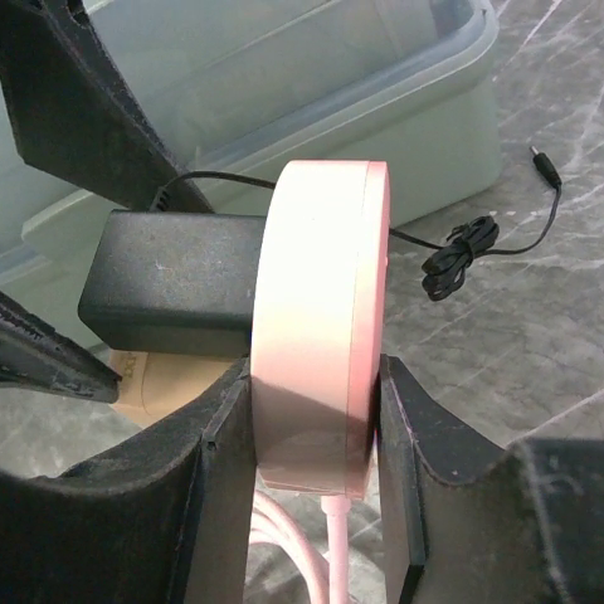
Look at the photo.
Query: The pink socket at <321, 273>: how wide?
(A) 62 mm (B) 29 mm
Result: B
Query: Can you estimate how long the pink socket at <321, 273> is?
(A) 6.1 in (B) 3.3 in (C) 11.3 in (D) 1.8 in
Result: B
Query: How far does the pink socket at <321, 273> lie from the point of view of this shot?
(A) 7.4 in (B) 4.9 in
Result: B
